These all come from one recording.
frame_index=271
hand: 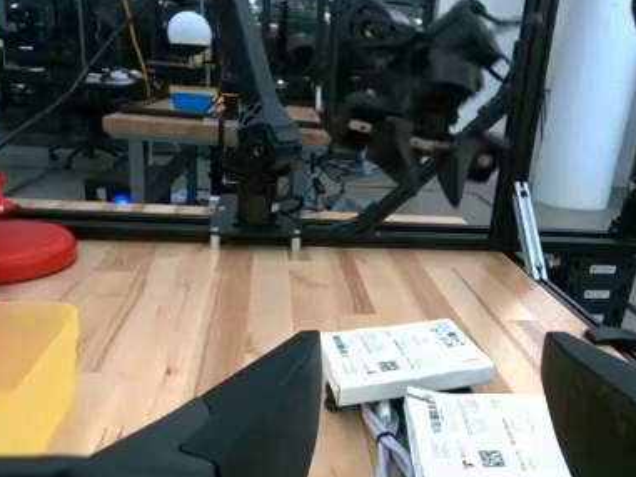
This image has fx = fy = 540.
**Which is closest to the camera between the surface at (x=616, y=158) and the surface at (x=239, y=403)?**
The surface at (x=239, y=403).

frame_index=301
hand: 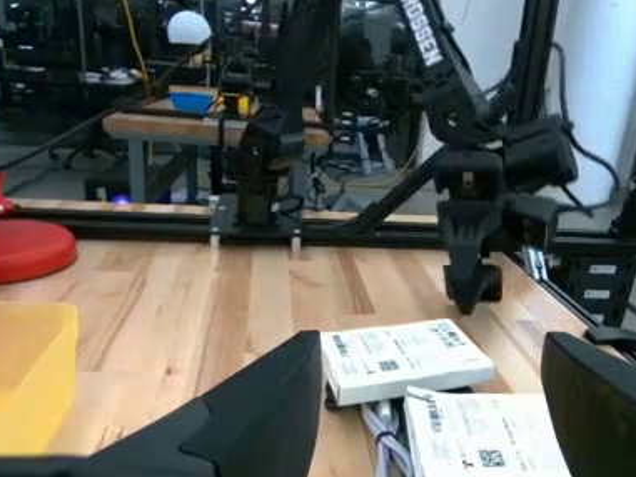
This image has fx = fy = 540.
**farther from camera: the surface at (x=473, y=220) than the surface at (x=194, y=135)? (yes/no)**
No.

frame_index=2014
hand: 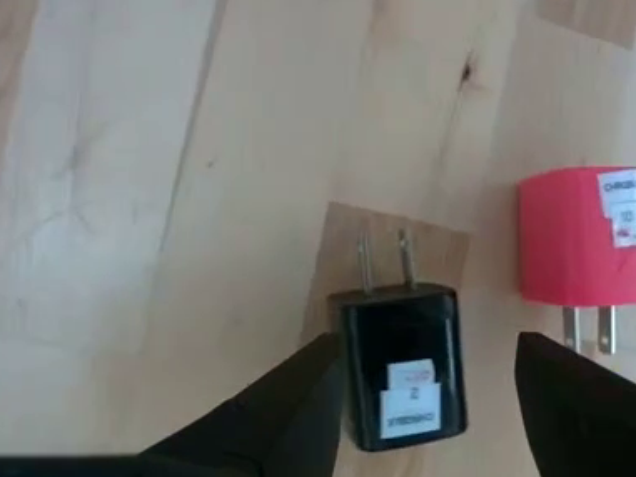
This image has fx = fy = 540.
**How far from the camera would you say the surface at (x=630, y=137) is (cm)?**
Roughly 17.6 cm.

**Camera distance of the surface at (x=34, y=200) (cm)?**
Roughly 15.6 cm.

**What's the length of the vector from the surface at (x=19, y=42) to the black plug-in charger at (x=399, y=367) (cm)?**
Roughly 13.2 cm.

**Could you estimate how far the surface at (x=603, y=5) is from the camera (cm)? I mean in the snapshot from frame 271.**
Roughly 349.6 cm.

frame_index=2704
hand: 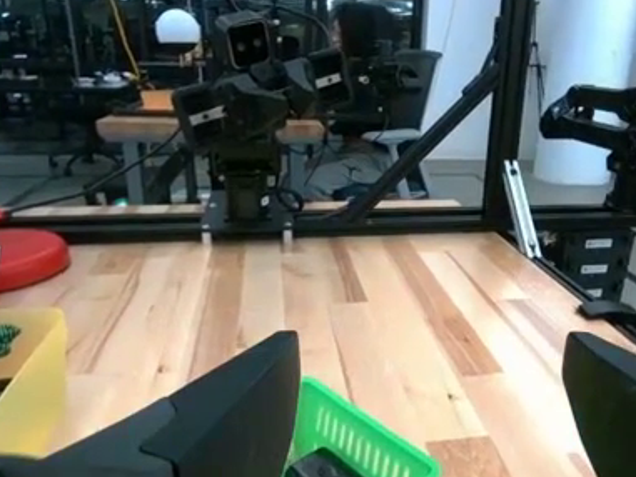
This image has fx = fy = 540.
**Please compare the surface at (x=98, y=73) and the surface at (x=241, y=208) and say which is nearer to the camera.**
The surface at (x=241, y=208).

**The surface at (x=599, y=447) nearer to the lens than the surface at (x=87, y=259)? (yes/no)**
Yes.

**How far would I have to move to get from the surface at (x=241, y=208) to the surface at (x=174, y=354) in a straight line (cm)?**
Roughly 31.1 cm.

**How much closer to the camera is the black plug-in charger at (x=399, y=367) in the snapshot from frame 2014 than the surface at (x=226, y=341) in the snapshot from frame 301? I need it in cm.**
37.2 cm.

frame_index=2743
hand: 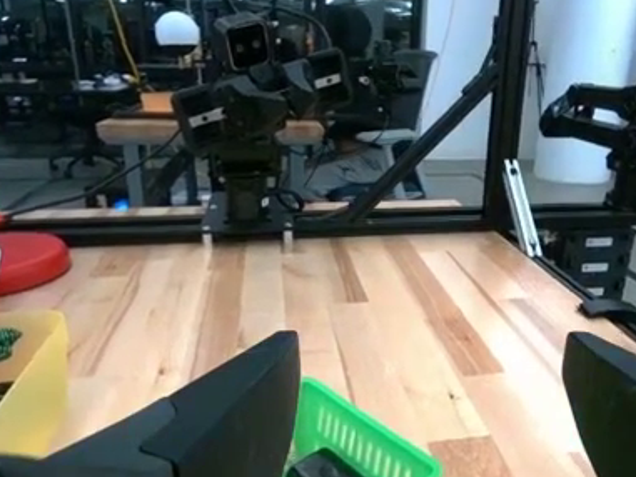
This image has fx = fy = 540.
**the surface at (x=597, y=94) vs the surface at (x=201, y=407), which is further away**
The surface at (x=597, y=94).

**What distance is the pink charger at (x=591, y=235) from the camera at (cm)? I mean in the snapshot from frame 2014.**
Roughly 13.9 cm.

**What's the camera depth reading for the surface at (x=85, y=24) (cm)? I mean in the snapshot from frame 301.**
Roughly 377.0 cm.

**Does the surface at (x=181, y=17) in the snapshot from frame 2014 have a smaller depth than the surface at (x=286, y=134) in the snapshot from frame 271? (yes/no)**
Yes.

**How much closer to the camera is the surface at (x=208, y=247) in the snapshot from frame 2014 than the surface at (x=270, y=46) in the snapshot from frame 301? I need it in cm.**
55.7 cm.

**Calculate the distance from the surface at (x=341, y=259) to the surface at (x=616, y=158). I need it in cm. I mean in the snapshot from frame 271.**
Roughly 375.7 cm.

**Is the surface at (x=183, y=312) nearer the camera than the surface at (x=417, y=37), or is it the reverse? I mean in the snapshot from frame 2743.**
The surface at (x=183, y=312).

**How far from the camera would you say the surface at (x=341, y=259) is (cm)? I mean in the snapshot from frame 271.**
Roughly 73.2 cm.

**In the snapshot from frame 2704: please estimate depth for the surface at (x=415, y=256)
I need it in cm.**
Roughly 70.2 cm.

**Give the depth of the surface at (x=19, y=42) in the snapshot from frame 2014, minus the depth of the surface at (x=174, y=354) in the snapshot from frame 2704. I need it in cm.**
-32.5 cm.

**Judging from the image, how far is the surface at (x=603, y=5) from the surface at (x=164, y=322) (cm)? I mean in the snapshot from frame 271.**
Roughly 398.0 cm.

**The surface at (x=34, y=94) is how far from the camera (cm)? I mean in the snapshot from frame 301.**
Roughly 391.9 cm.

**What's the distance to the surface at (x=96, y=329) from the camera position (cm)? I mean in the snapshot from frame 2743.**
Roughly 53.0 cm.

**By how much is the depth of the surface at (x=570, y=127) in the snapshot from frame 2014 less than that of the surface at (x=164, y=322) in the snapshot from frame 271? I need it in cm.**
36.1 cm.

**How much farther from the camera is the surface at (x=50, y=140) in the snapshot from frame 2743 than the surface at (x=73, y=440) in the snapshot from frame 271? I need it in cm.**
362.7 cm.

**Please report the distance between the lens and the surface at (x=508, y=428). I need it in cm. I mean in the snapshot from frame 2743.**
Roughly 36.8 cm.

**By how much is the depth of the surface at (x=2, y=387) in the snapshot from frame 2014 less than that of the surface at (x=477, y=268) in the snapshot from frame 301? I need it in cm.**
36.7 cm.

